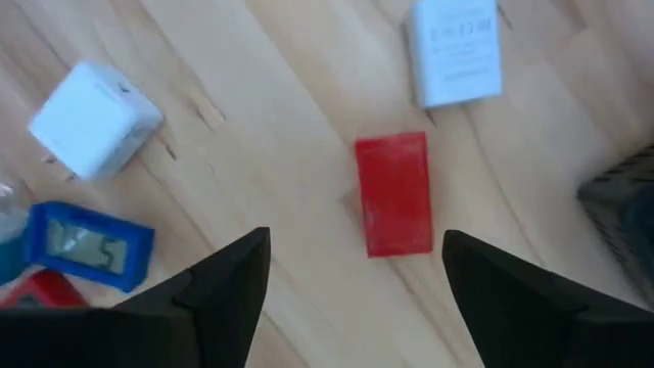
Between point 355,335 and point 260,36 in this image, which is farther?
point 355,335

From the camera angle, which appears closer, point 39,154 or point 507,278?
point 507,278

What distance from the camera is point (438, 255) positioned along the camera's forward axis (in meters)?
0.185

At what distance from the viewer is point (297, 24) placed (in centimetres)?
16.8

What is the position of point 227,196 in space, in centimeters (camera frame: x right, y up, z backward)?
(-5.6, -0.6, -18.6)

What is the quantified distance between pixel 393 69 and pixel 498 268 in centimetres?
12.1

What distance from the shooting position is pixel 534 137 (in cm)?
17.1

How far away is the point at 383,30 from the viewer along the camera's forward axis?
0.545 feet

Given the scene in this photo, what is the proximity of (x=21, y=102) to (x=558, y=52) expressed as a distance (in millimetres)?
286

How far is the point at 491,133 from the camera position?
172 mm

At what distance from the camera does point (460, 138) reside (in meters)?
0.174

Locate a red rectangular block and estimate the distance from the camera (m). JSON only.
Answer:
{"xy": [394, 192], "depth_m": 0.161}

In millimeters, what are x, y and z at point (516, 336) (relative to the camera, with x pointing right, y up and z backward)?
(41, -33, -71)

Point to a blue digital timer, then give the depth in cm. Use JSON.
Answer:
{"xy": [87, 243], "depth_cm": 17.9}

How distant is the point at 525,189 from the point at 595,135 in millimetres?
43

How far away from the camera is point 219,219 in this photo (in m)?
0.189

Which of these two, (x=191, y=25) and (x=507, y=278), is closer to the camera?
(x=507, y=278)

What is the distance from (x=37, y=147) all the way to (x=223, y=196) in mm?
110

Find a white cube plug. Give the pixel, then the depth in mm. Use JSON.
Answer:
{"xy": [94, 121], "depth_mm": 154}

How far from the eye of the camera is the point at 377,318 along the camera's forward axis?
7.64 inches
